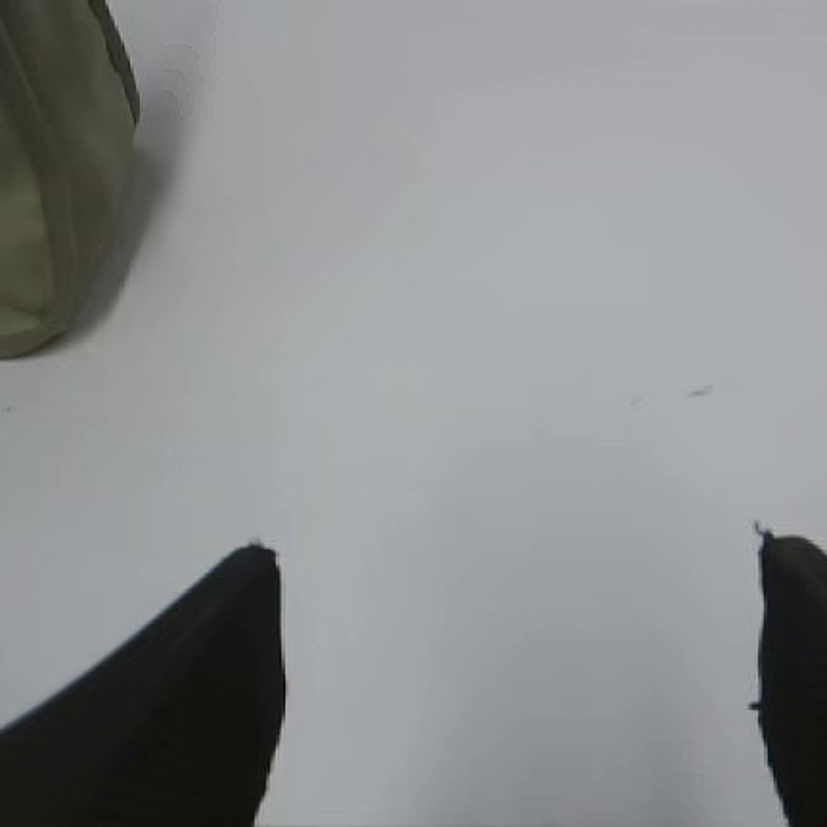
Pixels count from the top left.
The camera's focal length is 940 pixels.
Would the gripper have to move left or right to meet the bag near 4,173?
left
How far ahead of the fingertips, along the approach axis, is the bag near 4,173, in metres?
0.295 m
